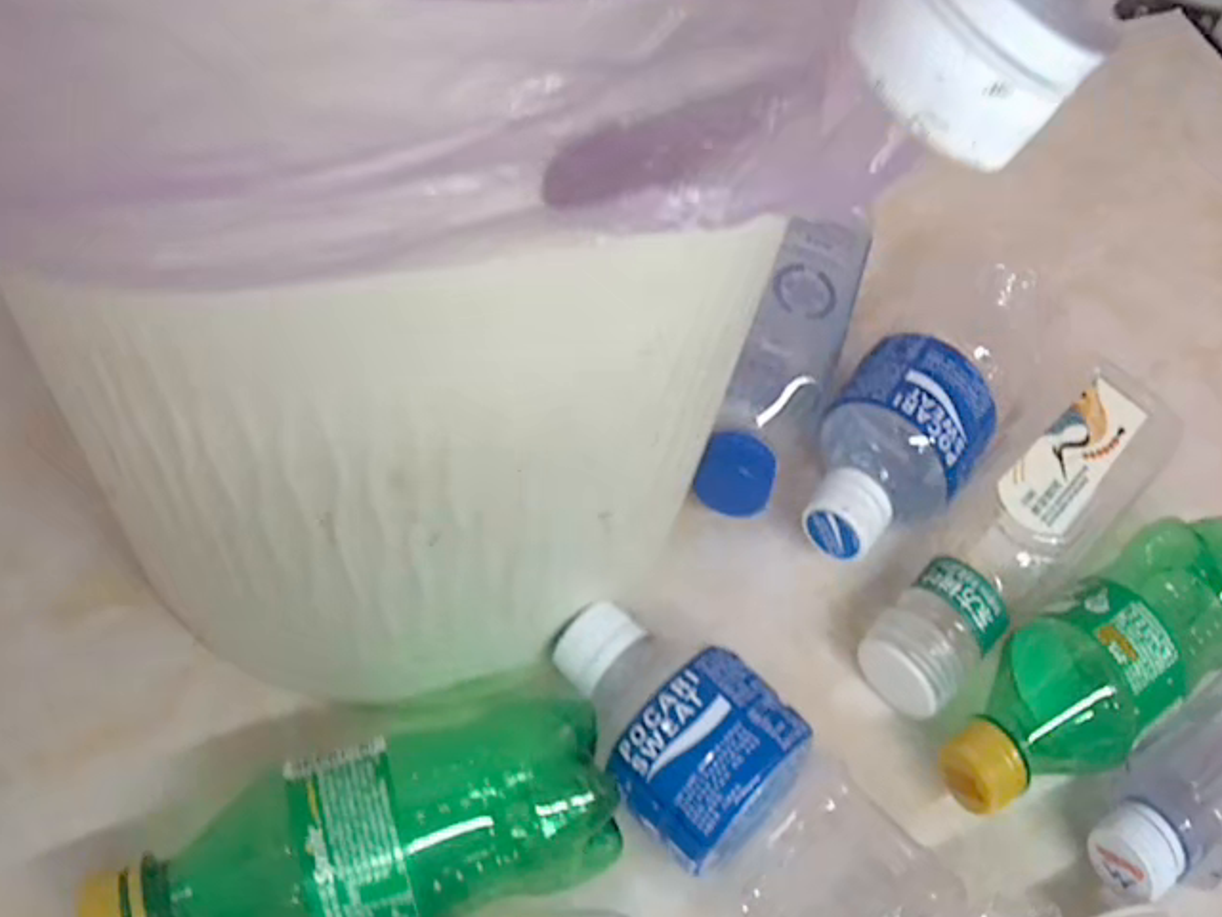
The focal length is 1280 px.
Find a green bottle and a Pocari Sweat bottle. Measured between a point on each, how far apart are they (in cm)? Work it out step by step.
Green bottle: at (1159, 619), depth ≈ 49.0 cm
Pocari Sweat bottle: at (739, 793), depth ≈ 41.8 cm
Gap in the image plane ≈ 16.6 cm
Depth gap = 49.0 - 41.8 = 7.2 cm
Total distance = sqrt(gap in the image plane^2 + depth gap^2) = sqrt(16.6^2 + 7.2^2) = 18.1 cm
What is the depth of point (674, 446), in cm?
40.8
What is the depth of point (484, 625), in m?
0.427
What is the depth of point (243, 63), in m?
0.222
